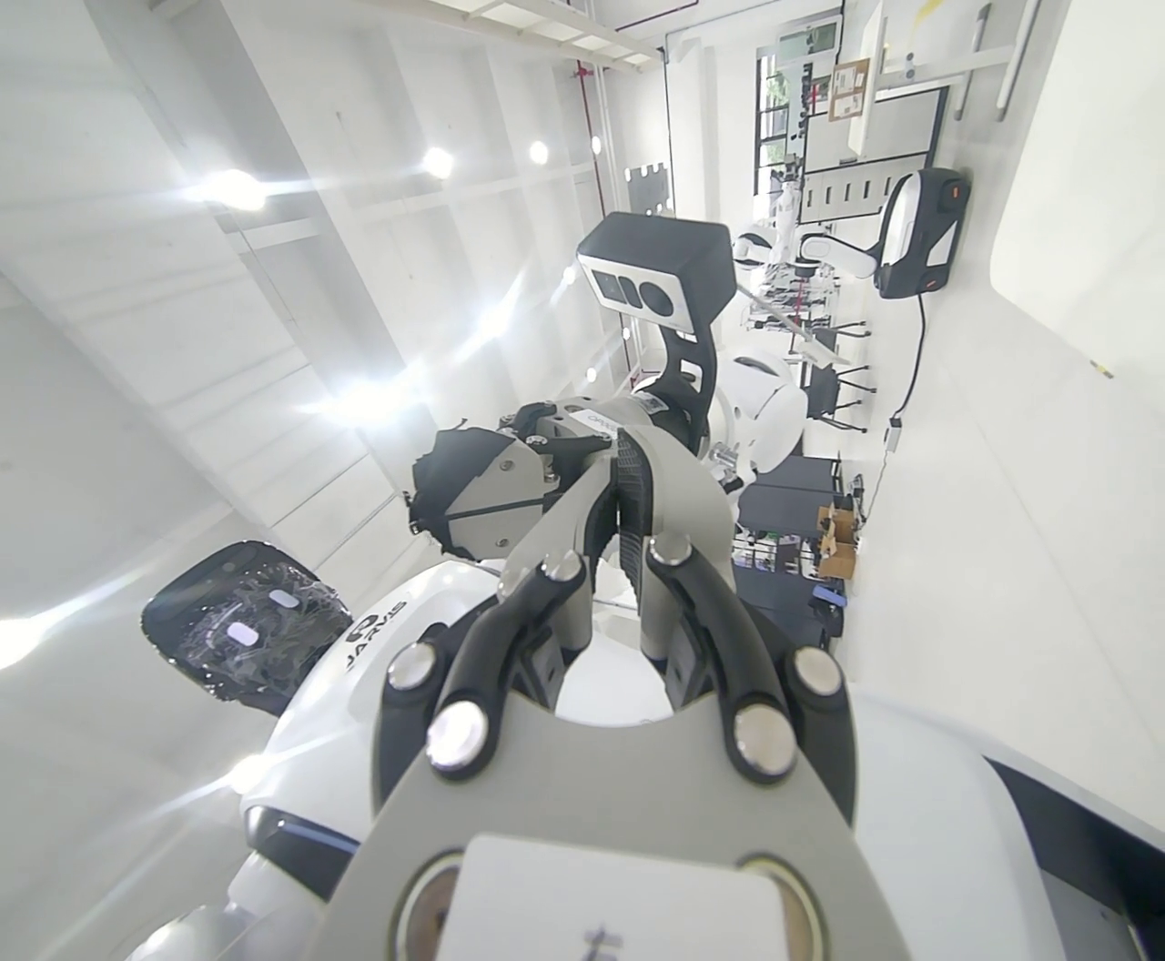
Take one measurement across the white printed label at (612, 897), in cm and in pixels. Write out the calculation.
True size ≈ 3.7 cm
Opposite edges: (454, 897), (779, 897)
Size in the image = 779 - 454 = 325 px
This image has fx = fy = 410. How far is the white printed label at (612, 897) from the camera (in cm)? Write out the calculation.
Depth = focal length × true size / size in the image = 410 × 3.7 / 325 = 4.7 cm
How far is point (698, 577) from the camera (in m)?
0.080
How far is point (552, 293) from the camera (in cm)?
662.8
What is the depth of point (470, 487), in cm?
16.0
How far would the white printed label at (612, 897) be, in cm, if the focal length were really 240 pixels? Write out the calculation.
Depth = focal length × true size / size in the image = 240 × 3.7 / 325 = 2.7 cm
